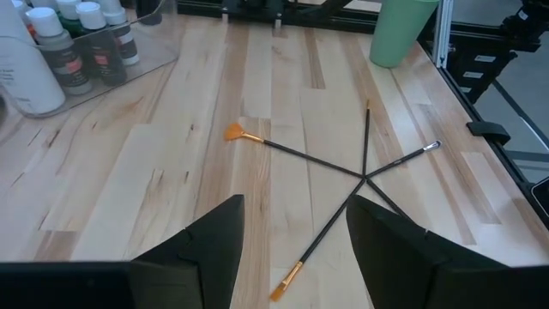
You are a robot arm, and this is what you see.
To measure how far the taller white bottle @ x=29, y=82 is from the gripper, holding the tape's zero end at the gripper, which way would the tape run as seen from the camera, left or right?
left

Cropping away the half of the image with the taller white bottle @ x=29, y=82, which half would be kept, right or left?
right

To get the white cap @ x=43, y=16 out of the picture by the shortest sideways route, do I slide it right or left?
left

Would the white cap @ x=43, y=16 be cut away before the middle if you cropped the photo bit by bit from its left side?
yes

